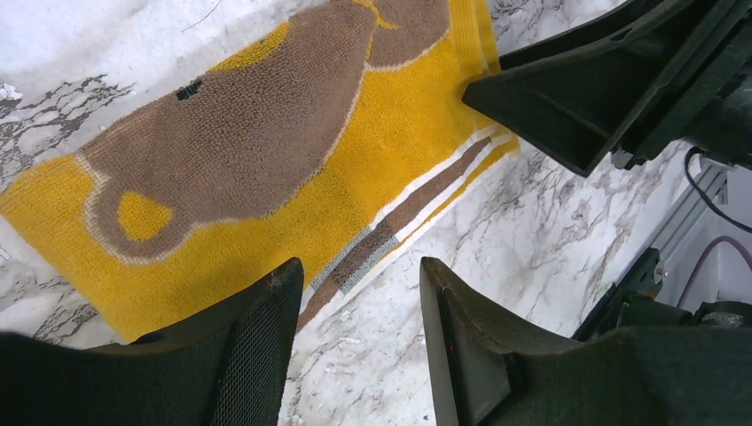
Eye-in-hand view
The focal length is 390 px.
How far is the towel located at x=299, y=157 in front of your fingers, counting only the gripper's forward direction?
A: 6 cm
B: 1 cm
C: 12 cm
D: 3 cm
A: 6 cm

Is the pointing axis of your fingers within 1.5 cm of the towel?
A: Yes
B: No
B: No

